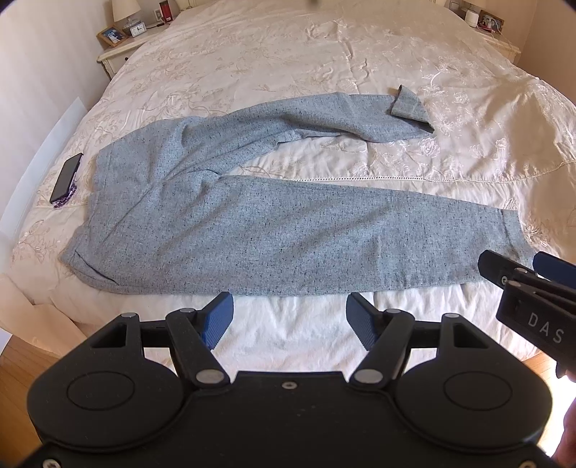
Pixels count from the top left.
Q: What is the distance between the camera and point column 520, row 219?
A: 40.5 cm
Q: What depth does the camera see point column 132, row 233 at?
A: 41.0 cm
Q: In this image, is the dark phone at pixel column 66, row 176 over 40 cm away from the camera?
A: yes
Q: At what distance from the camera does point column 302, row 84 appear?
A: 59.8 cm
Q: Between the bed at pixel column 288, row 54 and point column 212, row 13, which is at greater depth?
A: point column 212, row 13
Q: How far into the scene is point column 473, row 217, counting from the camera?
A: 41.0 cm
